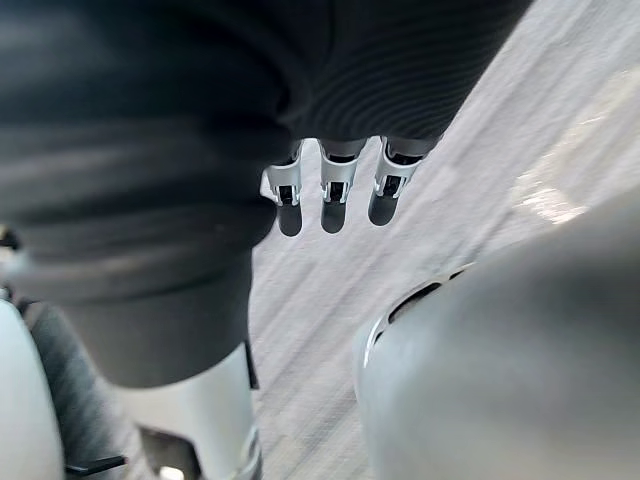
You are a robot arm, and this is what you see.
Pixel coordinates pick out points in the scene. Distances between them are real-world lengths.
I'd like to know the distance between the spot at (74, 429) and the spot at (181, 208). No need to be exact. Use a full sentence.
Between the spot at (74, 429) and the spot at (181, 208), the distance is 129 cm.
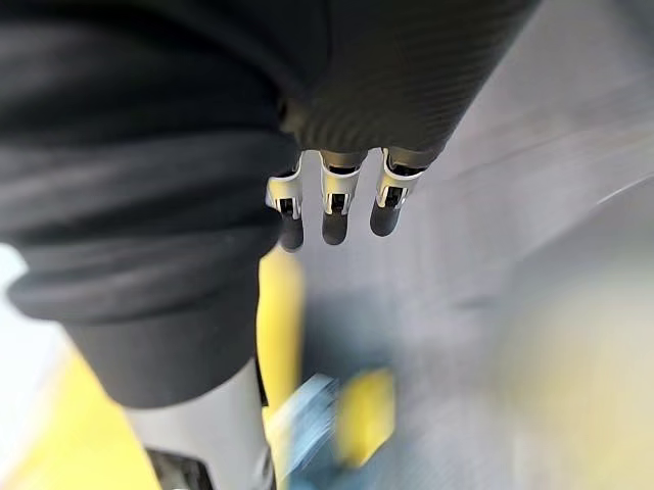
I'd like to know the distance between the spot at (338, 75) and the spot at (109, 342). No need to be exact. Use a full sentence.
Between the spot at (338, 75) and the spot at (109, 342), the distance is 7 cm.
